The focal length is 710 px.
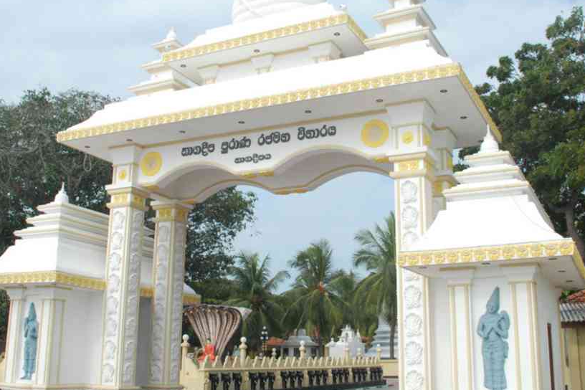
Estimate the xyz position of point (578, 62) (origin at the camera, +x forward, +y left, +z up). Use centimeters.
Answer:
(1395, -570, 264)

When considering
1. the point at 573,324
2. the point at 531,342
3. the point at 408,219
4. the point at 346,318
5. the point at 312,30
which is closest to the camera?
the point at 531,342

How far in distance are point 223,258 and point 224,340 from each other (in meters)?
4.50

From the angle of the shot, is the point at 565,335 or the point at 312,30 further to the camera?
the point at 565,335

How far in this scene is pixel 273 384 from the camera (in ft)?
60.5

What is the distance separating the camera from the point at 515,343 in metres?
7.01

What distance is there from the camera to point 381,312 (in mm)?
30380

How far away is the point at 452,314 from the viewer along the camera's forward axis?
289 inches

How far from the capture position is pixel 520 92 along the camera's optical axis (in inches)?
558

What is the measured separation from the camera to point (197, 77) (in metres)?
11.2

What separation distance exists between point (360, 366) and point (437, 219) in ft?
58.7

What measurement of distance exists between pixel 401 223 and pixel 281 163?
6.59 ft

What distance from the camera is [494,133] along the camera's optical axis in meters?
9.62

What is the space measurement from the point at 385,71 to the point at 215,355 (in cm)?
1162

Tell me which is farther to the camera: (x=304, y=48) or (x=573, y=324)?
(x=573, y=324)

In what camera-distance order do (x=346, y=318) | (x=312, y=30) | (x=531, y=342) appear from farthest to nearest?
(x=346, y=318) > (x=312, y=30) > (x=531, y=342)

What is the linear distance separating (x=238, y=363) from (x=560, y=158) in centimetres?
895

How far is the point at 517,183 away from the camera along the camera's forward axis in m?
7.61

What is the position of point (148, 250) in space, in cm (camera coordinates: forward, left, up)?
(1156, 234, -90)

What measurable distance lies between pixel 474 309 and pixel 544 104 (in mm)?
8284

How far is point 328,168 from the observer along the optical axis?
10.7 metres

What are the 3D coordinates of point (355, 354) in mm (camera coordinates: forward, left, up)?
(31514, -2787, -7074)

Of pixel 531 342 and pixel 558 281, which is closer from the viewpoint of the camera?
pixel 531 342
